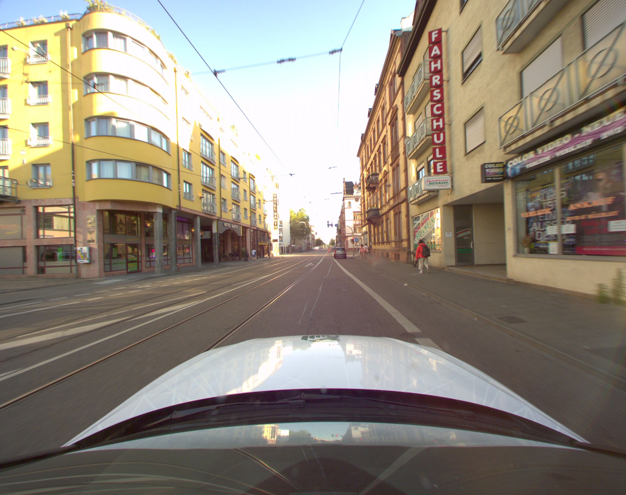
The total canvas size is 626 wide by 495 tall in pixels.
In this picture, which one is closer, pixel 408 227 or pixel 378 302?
pixel 378 302

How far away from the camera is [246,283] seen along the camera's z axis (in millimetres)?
12252

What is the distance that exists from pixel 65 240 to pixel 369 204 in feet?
99.8

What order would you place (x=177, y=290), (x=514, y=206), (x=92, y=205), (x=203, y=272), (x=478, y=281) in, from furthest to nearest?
(x=203, y=272), (x=92, y=205), (x=177, y=290), (x=478, y=281), (x=514, y=206)

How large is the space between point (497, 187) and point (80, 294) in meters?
19.5

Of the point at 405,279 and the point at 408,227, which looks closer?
the point at 405,279

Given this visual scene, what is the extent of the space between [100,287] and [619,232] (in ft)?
70.3

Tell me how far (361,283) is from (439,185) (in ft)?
18.5

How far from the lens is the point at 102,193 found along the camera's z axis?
14903mm

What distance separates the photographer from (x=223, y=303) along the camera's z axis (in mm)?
7786

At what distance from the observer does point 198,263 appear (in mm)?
22207

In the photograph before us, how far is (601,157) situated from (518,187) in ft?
6.11

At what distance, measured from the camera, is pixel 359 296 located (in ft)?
25.3

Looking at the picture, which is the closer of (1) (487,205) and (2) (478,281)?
(2) (478,281)

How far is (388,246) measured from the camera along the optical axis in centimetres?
2282

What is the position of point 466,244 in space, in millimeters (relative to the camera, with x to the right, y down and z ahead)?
(7427, -85, 11625)

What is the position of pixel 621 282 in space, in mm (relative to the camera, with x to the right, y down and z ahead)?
(5948, 697, 4582)

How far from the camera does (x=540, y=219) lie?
6.75 m

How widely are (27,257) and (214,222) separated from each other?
13.4 metres

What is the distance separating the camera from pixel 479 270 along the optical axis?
9.39 metres

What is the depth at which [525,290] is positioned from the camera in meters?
6.36

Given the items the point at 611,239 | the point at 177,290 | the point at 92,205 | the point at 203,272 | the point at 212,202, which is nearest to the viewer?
the point at 611,239

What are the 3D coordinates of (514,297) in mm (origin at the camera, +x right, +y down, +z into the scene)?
(4974, 1276, 5914)
